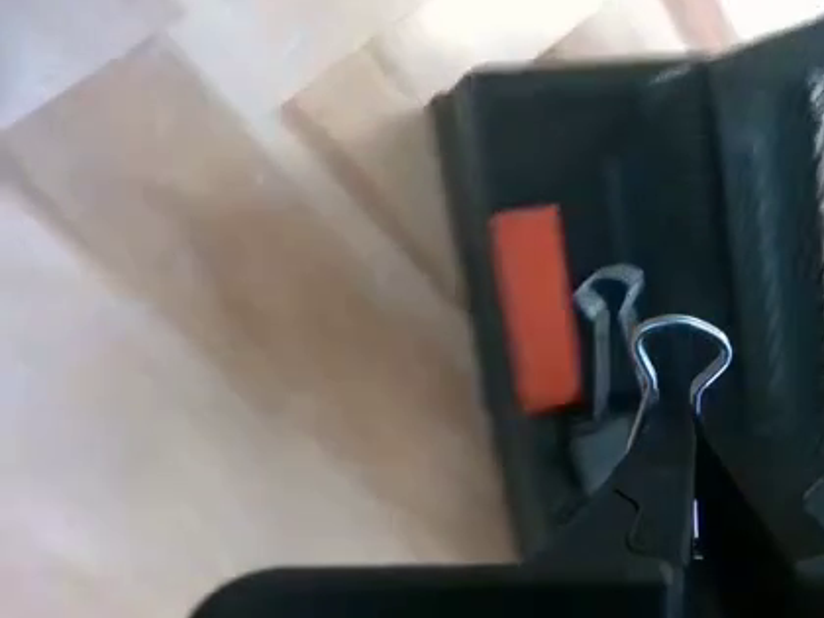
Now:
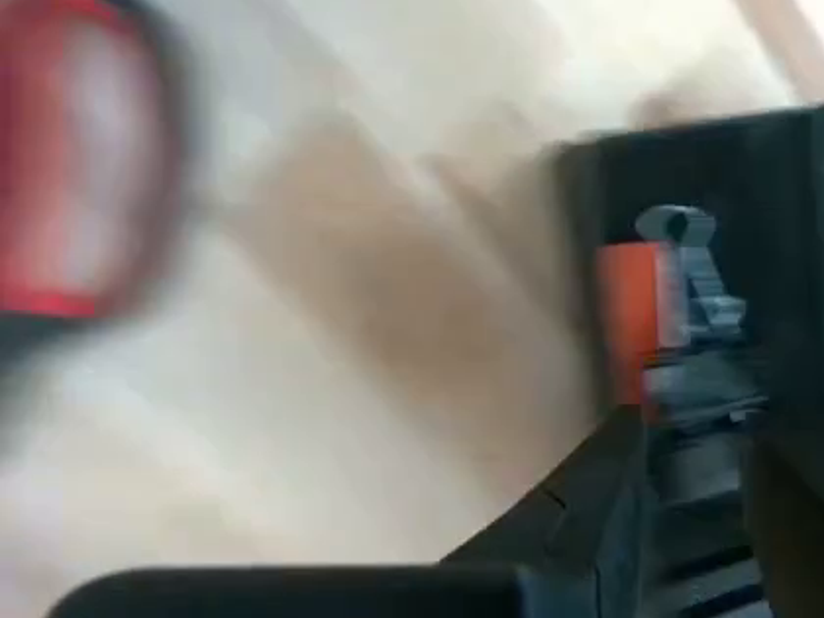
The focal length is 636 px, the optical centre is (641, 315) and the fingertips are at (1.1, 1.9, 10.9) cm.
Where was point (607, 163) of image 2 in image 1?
[490, 116]
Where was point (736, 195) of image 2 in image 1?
[636, 162]
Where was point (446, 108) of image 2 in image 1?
[301, 49]
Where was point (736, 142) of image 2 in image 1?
[632, 103]
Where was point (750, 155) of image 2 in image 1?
[648, 121]
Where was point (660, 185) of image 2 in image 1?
[549, 141]
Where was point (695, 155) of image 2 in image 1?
[587, 112]
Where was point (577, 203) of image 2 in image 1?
[455, 158]
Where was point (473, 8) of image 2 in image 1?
out of view
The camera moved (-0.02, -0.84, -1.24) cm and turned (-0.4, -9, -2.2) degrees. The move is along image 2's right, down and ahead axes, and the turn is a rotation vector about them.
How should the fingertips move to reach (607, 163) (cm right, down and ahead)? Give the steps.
Match in image 1: (490, 116)
Lens distortion: small
Corrected for the turn = (490, 116) rotated by (0.4, 9, 2.2) degrees = (600, 112)
Shift in y = 112 - 163 = -51 px
Pixels from centre = 112 - 315 = -203 px
Depth = (focal length × move down - pixels from centre × move ahead) / shift = (636 × (-0.84) - (-203) × (-1.24)) / (-51) = (-534.24 - 251.72) / (-51) = -785.96 / (-51) = 15.4 cm
Right of the camera = (x - centre x) × depth / focal length = (607 - 641) × 15.4 / 636 = -0.8 cm
Down from the camera = (y - centre y) × depth / focal length = (163 - 315) × 15.4 / 636 = -3.7 cm
Offset = (right, down, depth) - fingertips = (-0.8, -3.7, 15.4) - (1.1, 1.9, 10.9) = (-1.9, -5.6, 4.5) cm
Between the fingers? no
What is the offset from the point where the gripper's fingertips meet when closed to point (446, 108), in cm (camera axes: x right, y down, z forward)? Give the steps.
Match in image 1: (301, 49)
Lens distortion: small
Corrected for the turn = (301, 49) rotated by (0.4, 9, 2.2) degrees = (429, 51)
Shift in y = 51 - 108 = -57 px
Pixels from centre = 51 - 315 = -264 px
Depth = (focal length × move down - pixels from centre × move ahead) / shift = (636 × (-0.84) - (-264) × (-1.24)) / (-57) = (-534.24 - 327.36) / (-57) = -861.6 / (-57) = 15.1 cm
Right of the camera = (x - centre x) × depth / focal length = (446 - 641) × 15.1 / 636 = -4.6 cm
Down from the camera = (y - centre y) × depth / focal length = (108 - 315) × 15.1 / 636 = -4.9 cm
Offset = (right, down, depth) - fingertips = (-4.6, -4.9, 15.1) - (1.1, 1.9, 10.9) = (-5.7, -6.8, 4.2) cm
Between the fingers? no
